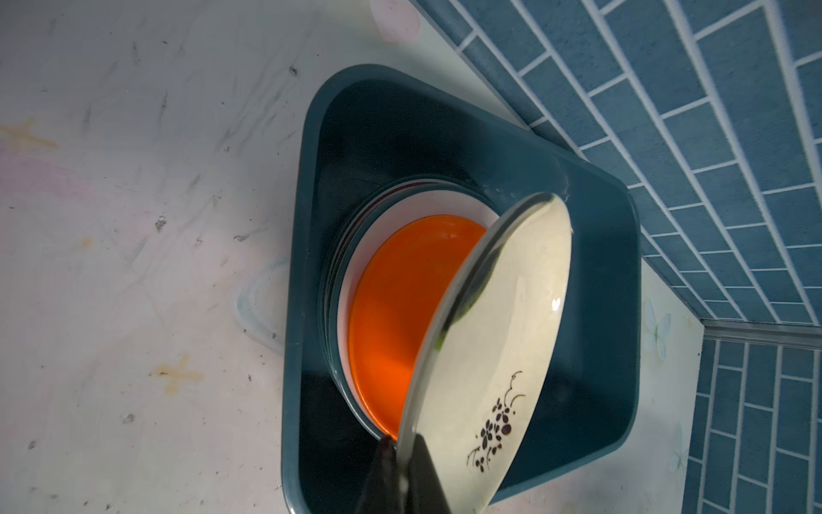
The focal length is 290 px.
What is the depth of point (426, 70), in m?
0.266
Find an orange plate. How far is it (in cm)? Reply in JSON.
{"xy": [412, 268], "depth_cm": 18.4}
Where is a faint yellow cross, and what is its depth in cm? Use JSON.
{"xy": [178, 373], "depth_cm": 17.4}
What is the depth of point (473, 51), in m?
0.307
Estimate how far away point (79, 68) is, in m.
0.157
